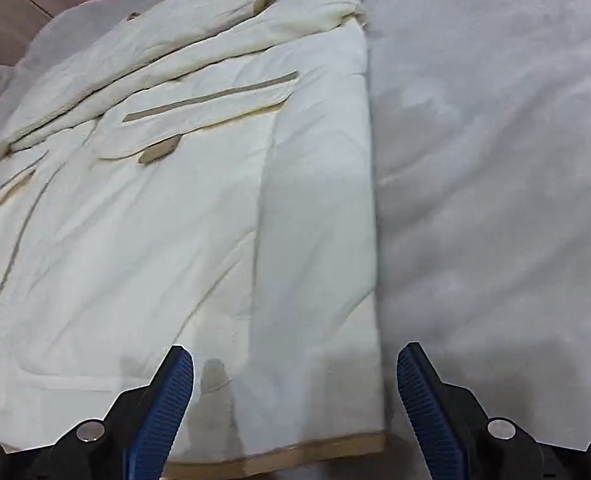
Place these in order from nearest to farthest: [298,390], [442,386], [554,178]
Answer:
[442,386]
[298,390]
[554,178]

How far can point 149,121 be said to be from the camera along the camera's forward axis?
0.274 meters

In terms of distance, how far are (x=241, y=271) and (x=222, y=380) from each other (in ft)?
0.159

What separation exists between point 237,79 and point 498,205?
0.195m

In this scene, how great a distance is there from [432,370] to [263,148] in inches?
5.95

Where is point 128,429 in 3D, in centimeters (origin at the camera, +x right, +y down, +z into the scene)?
(-3.6, 4.0, 7.1)

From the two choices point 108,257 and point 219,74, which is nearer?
point 108,257

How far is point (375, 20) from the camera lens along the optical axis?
29.0 cm

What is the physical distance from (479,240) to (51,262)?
24.6cm

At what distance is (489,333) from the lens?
122 millimetres

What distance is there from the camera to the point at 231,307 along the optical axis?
0.516ft

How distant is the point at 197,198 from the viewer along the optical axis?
0.665ft

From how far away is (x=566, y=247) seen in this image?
0.128 metres

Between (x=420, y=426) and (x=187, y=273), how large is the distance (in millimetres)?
124

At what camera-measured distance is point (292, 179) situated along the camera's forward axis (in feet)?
0.585

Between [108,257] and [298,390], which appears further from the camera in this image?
[108,257]

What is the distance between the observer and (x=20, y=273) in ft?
0.758

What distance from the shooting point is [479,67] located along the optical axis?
21.4cm

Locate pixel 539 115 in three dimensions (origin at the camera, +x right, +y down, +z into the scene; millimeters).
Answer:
(132, -69, 174)

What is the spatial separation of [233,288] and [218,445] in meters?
0.065

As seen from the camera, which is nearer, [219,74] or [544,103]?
[544,103]

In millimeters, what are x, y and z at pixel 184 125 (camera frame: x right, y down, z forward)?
(-74, -78, 247)

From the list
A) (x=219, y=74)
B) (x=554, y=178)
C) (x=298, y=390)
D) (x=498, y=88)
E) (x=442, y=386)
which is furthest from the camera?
(x=219, y=74)
